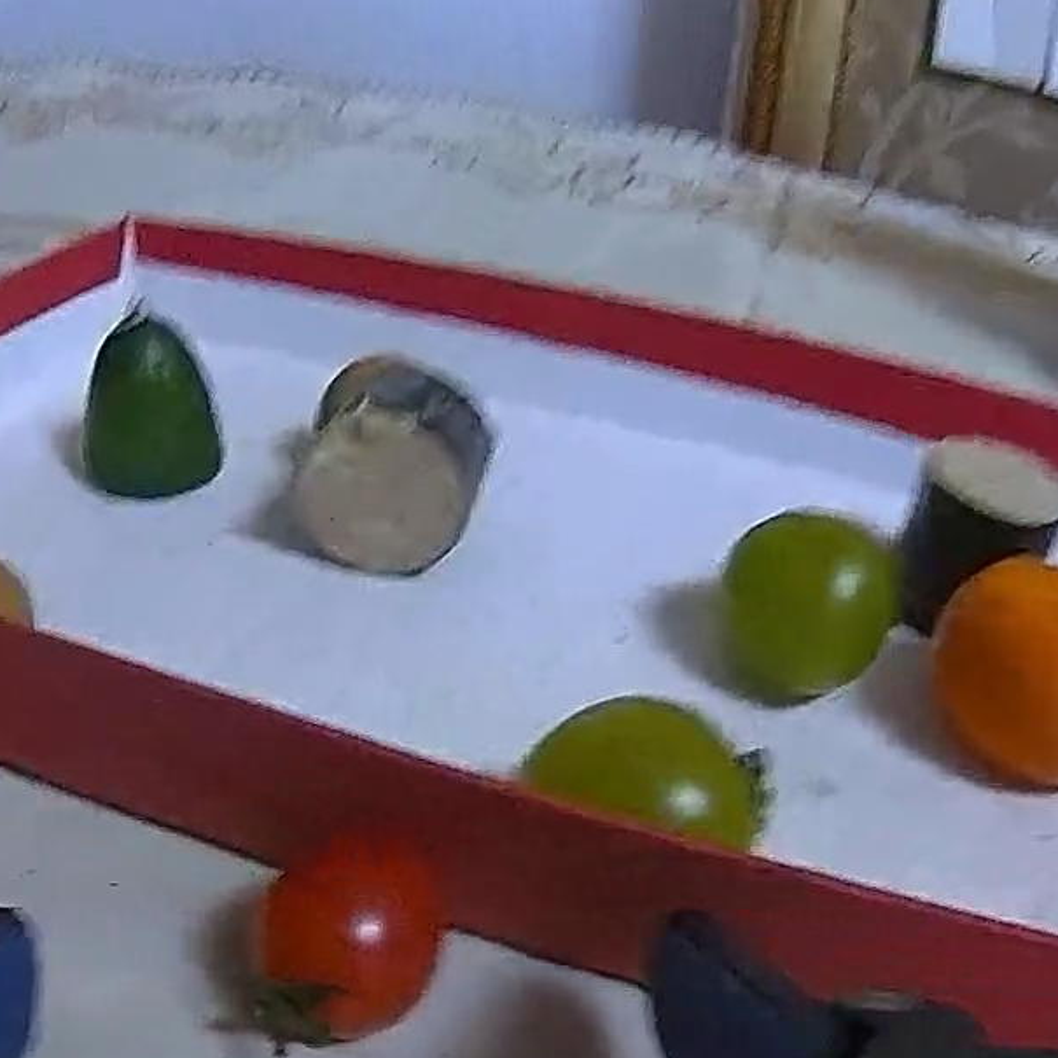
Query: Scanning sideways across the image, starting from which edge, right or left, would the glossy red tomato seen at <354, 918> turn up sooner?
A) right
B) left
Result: B)
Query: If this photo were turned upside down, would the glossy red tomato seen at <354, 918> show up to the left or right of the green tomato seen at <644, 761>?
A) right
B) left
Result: A)
